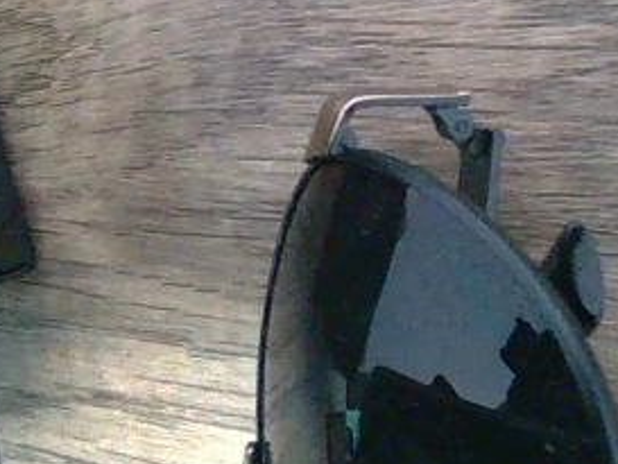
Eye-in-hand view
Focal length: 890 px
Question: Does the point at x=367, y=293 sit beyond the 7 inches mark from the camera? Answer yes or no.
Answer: No.

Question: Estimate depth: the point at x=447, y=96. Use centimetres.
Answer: 9.9 centimetres.

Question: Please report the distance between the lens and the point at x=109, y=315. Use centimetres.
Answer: 12.3 centimetres.

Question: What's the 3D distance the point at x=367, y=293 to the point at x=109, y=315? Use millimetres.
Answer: 52 millimetres.

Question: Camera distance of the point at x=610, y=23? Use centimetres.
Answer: 9.1 centimetres.

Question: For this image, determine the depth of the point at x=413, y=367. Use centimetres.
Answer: 8.1 centimetres.

